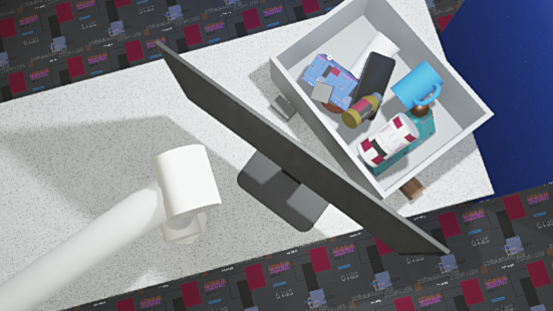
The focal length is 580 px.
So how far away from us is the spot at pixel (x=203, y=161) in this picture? 0.89 m
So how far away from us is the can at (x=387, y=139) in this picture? 1.24 m
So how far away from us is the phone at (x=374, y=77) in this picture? 1.32 m
